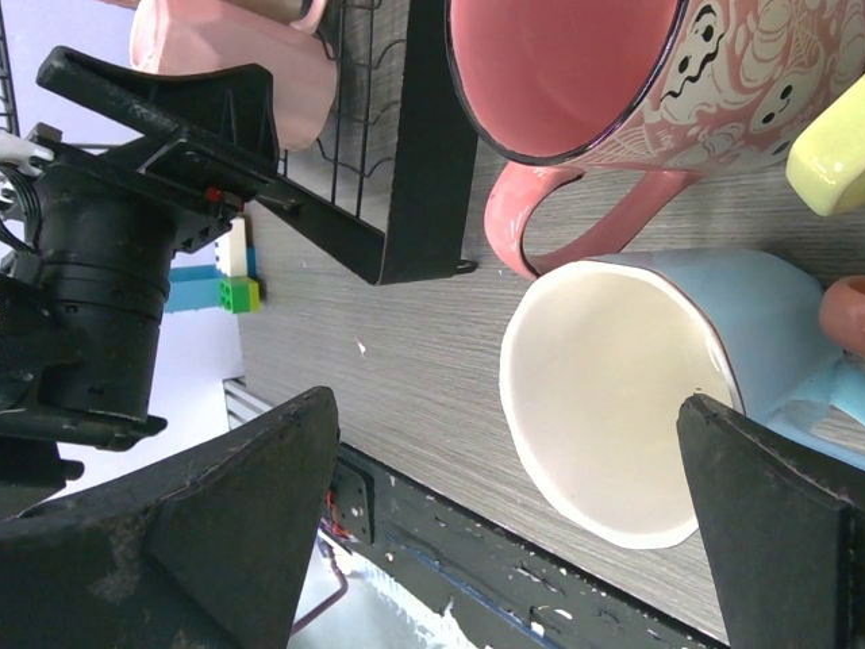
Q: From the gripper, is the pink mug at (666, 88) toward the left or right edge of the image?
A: right
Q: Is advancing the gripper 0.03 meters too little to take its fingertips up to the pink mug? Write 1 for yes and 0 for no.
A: 1
